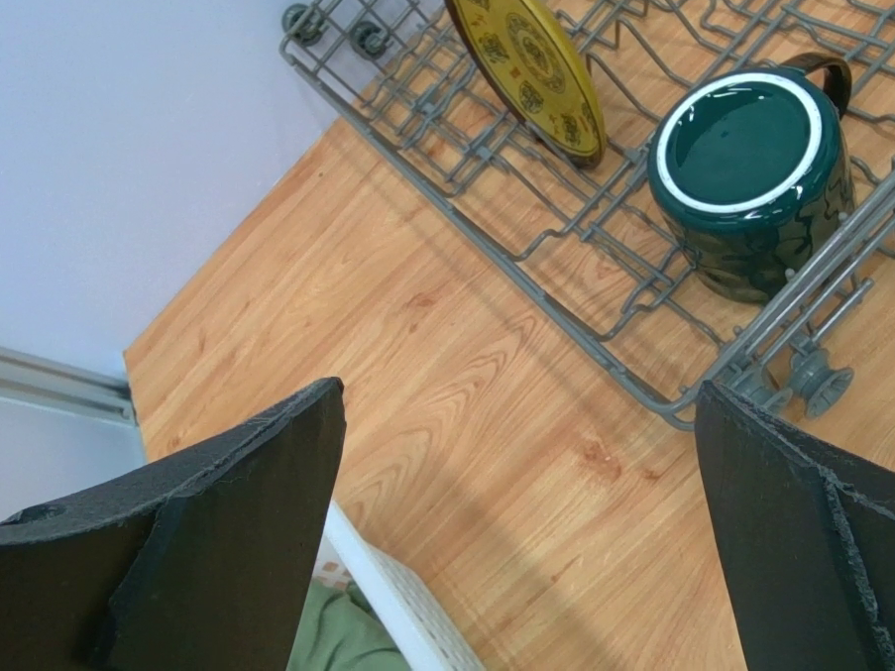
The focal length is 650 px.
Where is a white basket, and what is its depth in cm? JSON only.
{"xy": [431, 644], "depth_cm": 25.7}
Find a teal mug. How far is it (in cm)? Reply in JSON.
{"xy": [748, 149], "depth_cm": 27.4}
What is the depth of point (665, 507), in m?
0.331
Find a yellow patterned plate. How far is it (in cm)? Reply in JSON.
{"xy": [515, 40], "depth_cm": 38.2}
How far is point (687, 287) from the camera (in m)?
0.367
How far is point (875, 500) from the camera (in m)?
0.080
